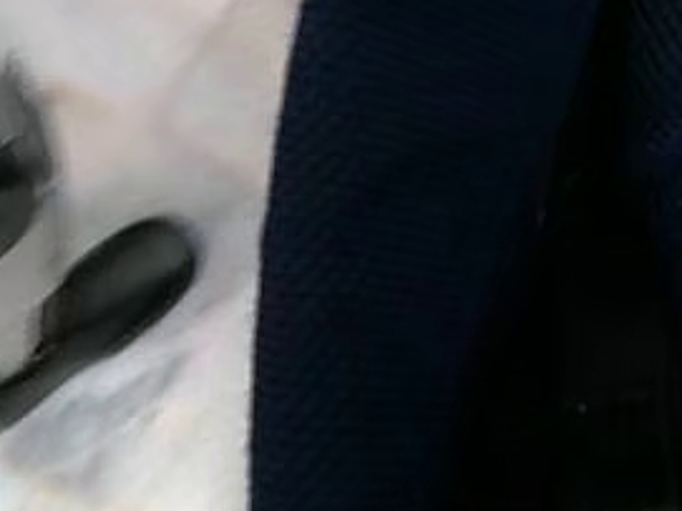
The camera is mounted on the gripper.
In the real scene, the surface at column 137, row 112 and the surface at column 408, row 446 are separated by 29 inches, point to point.
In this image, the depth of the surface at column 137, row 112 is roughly 30 inches.
